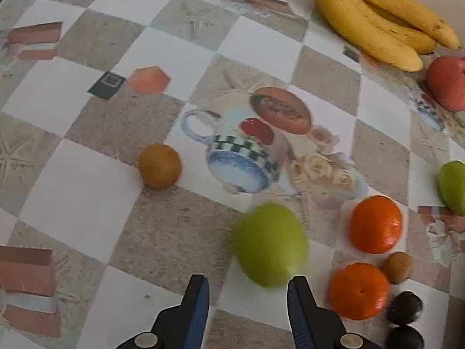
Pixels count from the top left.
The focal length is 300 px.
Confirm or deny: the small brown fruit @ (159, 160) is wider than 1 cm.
Yep.
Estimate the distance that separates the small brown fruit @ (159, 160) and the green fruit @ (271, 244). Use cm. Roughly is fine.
8 cm.
